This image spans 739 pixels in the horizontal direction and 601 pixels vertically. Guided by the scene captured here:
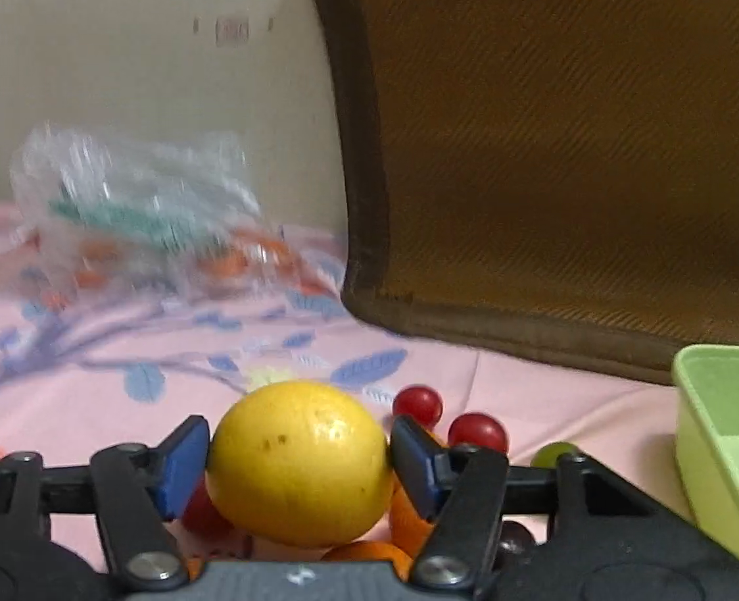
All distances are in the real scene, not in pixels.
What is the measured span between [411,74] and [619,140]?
0.16m

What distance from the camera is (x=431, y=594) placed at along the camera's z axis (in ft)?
0.18

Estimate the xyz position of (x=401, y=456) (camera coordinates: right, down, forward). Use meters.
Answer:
(0.009, 0.039, 0.121)

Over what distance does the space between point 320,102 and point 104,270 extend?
235mm

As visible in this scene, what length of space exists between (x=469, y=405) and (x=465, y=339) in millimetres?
74

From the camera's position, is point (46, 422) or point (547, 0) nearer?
point (46, 422)

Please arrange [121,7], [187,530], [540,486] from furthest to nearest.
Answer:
[121,7]
[187,530]
[540,486]

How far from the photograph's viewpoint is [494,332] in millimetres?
335

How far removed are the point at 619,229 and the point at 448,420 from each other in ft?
0.66

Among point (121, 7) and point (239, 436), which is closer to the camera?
point (239, 436)

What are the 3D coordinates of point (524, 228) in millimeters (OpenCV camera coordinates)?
(119, -55, 360)

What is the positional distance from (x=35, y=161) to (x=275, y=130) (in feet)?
0.72

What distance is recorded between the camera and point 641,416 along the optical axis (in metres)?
0.26

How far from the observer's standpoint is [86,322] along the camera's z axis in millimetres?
333

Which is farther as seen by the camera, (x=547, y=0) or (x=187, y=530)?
(x=547, y=0)

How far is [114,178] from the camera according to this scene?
0.35 m

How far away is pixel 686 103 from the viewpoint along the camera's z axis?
0.901 ft

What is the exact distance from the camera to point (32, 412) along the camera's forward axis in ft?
0.78

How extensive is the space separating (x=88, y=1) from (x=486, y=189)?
46.6 centimetres

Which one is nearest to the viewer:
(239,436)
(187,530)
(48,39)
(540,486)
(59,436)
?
(540,486)

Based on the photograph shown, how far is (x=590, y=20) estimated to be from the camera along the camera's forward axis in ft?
0.91

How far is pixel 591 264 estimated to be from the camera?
349 mm

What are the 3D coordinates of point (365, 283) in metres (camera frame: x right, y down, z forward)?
(-0.003, -0.014, 0.408)
